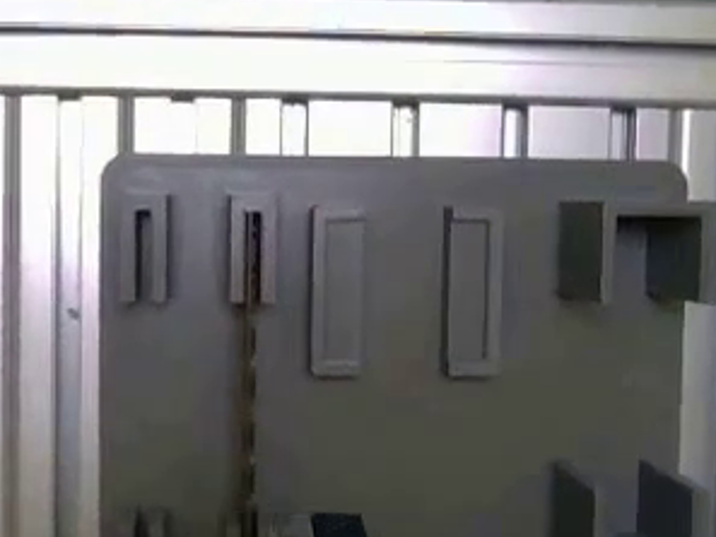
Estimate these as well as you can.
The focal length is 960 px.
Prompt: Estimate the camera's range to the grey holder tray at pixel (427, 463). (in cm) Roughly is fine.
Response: 34 cm

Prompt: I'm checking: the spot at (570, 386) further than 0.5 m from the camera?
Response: no

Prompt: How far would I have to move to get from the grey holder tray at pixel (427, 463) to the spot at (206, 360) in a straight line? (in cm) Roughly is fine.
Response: 9 cm

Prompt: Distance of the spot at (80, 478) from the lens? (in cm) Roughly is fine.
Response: 33 cm

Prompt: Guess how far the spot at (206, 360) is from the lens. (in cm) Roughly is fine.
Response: 33 cm

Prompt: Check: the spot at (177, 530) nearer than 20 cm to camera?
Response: no

